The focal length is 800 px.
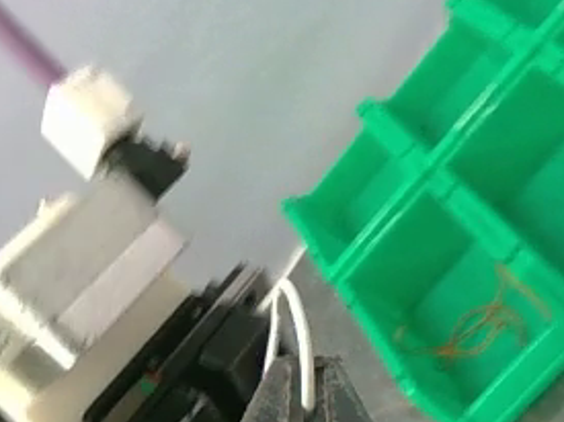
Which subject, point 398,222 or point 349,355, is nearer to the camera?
point 398,222

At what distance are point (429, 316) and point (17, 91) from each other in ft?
1.363

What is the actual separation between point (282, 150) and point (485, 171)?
28.9cm

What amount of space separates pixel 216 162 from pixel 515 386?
16.68 inches

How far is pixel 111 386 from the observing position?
0.679ft

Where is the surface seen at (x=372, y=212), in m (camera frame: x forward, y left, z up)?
(0.772, -0.087, -0.002)

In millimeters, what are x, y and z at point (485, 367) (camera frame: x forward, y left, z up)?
(599, -155, -120)

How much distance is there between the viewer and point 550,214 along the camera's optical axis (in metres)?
0.621

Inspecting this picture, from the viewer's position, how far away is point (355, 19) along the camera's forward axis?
858mm

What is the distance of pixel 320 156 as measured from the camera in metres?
0.898

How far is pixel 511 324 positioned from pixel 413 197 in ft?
0.407

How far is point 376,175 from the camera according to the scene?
792mm

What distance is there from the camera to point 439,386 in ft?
1.903

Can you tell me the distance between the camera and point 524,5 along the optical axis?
0.750m

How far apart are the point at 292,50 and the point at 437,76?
0.159 meters

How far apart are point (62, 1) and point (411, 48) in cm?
37.5

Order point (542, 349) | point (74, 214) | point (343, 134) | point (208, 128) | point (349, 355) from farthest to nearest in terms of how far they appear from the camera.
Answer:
1. point (343, 134)
2. point (208, 128)
3. point (349, 355)
4. point (542, 349)
5. point (74, 214)

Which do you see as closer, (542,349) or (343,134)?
(542,349)

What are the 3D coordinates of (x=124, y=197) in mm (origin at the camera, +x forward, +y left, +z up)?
(176, 34, 3)

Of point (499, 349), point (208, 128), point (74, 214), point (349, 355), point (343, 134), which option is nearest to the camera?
point (74, 214)

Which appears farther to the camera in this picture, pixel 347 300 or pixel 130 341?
pixel 347 300

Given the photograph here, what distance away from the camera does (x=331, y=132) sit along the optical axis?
0.893m

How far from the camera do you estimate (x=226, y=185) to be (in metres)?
0.859
